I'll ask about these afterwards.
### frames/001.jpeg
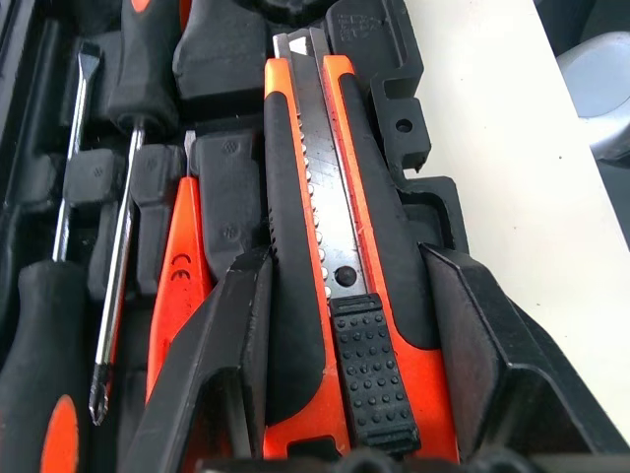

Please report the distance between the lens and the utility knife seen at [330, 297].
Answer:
0.100 m
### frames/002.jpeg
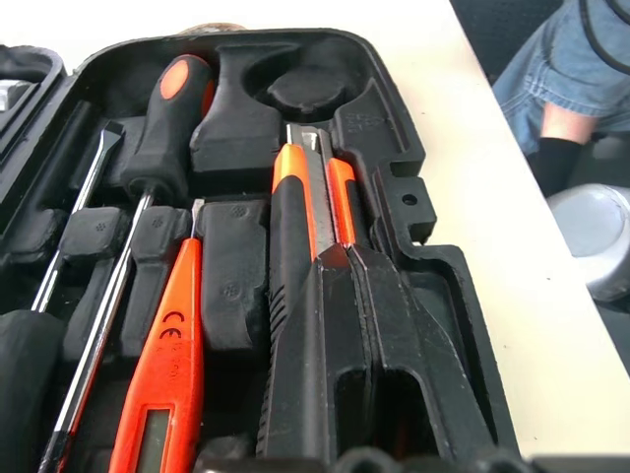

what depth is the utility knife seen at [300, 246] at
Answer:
0.114 m
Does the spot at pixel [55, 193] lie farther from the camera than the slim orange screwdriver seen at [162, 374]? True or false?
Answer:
true
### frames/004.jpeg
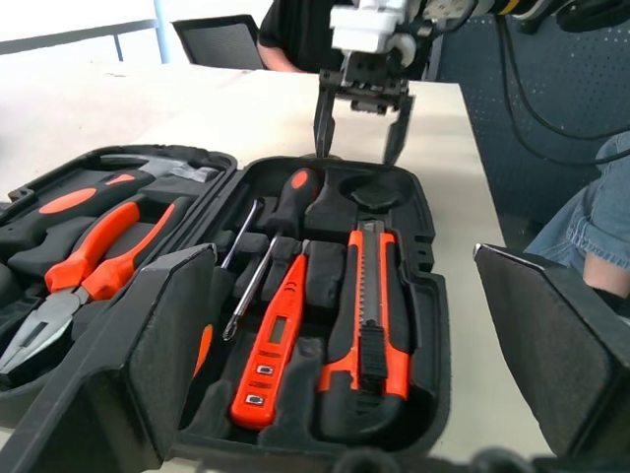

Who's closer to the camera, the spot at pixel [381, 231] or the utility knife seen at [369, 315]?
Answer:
the utility knife seen at [369, 315]
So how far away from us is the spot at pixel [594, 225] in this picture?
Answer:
0.697 m
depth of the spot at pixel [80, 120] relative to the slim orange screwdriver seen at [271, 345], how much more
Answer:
0.334 m
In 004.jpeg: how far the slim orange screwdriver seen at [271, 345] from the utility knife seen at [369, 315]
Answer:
0.050 m
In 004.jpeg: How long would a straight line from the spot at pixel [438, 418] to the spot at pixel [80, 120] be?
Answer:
0.560 m
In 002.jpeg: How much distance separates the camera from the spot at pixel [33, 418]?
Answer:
0.097 m
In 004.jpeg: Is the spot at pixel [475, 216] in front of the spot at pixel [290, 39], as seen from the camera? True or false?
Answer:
true
